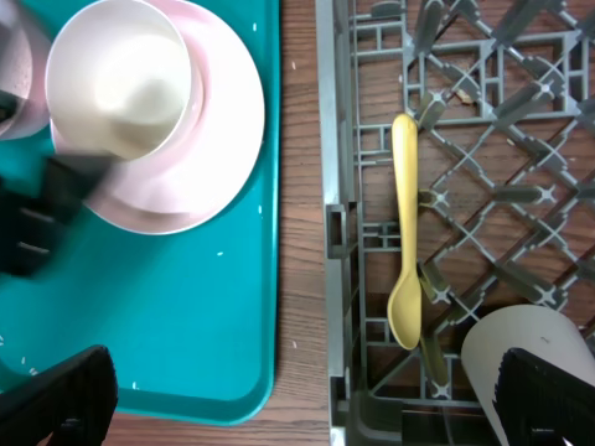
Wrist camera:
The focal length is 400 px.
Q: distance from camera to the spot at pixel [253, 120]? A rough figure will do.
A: about 0.32 m
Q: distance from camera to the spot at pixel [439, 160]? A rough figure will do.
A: about 0.29 m
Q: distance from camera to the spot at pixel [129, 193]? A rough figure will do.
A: about 0.35 m
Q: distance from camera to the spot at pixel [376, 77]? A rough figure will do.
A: about 0.29 m
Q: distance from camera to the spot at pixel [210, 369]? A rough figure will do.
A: about 0.35 m
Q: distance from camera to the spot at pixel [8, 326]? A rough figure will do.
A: about 0.39 m
